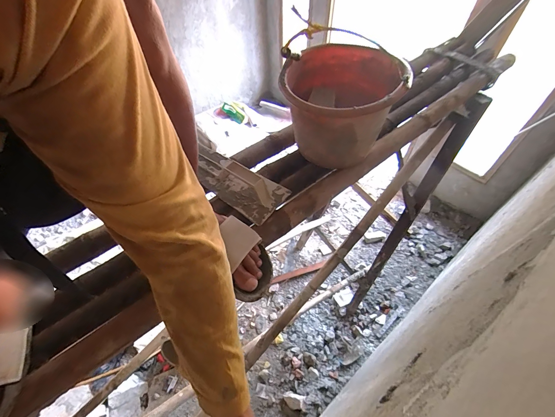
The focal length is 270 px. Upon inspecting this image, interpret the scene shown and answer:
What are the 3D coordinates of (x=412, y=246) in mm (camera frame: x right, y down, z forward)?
(1180, 328, 2396)

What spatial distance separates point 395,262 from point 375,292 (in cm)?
34.6

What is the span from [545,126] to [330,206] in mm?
1573

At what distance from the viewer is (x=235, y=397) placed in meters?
0.265

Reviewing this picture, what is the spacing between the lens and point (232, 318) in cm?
27.0

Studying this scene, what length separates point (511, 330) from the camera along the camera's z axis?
38.9cm

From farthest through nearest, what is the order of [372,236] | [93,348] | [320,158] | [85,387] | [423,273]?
[372,236] → [423,273] → [85,387] → [320,158] → [93,348]

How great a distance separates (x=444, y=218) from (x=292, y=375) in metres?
1.890

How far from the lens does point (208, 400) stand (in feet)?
0.875

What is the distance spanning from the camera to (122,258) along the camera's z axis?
1.770ft

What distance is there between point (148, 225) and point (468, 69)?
112.0 cm

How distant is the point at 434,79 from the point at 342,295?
1707mm

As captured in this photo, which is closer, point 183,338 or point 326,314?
point 183,338

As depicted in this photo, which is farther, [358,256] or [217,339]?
[358,256]

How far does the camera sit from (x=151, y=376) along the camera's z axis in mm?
1929

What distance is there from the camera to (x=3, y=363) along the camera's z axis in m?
0.394

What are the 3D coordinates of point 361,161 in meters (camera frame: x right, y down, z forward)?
(0.196, -0.110, 0.642)

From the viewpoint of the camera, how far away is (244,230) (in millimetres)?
509

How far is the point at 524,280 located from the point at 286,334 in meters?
1.817

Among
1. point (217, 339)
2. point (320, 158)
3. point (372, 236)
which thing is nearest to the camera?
point (217, 339)

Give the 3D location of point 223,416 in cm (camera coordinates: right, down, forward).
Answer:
(-5.3, 20.2, 26.5)

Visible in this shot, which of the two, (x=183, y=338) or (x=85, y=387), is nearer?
(x=183, y=338)

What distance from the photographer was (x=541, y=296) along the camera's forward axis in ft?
1.284
